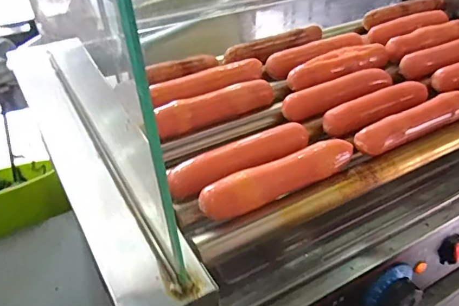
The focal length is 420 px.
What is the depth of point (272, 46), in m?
0.457
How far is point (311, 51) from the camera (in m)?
0.448
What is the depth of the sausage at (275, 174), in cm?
31.3
